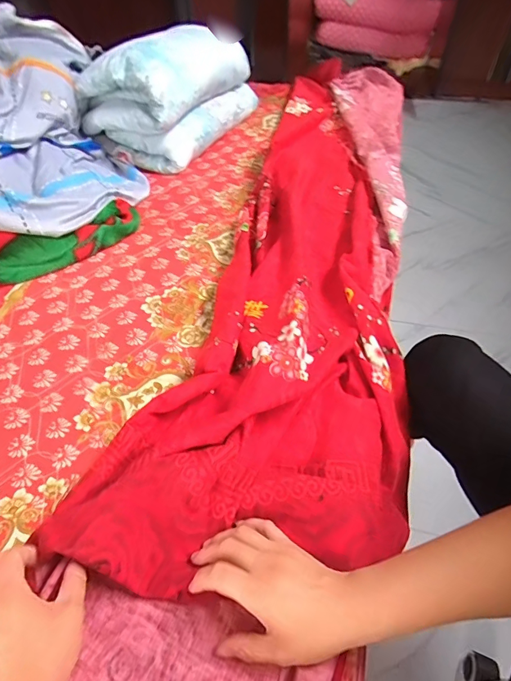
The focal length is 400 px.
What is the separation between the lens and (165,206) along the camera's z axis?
82.3 cm

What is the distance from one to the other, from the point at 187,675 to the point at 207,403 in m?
0.260

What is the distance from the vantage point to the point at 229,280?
59.5 cm

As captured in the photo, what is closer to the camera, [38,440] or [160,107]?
[38,440]

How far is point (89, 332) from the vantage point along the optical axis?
0.612 metres

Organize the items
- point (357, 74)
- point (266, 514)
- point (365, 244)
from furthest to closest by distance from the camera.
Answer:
point (357, 74)
point (365, 244)
point (266, 514)

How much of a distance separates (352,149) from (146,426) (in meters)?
0.756

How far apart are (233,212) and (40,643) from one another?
0.699 metres

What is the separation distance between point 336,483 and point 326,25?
7.585ft

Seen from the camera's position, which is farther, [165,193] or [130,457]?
[165,193]

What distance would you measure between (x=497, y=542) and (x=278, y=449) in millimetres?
228

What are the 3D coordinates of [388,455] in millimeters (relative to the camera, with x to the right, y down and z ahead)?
(165, 143, 496)

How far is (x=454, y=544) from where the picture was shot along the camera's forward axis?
352 millimetres

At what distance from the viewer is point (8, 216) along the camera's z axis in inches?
26.45

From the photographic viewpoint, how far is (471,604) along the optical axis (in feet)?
1.066

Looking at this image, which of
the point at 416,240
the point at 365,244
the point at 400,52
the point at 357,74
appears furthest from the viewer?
the point at 400,52

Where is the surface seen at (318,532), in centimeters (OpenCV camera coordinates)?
(6.2, 19.1, 39.5)

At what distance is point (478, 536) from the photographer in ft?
1.143

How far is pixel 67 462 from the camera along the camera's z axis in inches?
19.02

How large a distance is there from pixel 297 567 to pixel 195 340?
34.0cm

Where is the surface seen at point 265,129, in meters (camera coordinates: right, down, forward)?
(0.027, -0.540, 1.019)

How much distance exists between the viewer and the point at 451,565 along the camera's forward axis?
33.8cm
